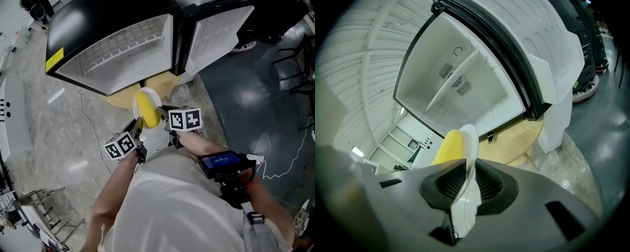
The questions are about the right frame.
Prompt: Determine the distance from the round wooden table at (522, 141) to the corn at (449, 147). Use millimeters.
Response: About 244 mm

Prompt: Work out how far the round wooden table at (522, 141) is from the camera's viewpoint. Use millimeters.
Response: About 234 mm

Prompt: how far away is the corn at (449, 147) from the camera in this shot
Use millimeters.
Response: About 133 mm

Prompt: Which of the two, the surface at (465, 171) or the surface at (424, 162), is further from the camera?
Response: The surface at (424, 162)

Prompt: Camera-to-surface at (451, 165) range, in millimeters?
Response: About 81 mm

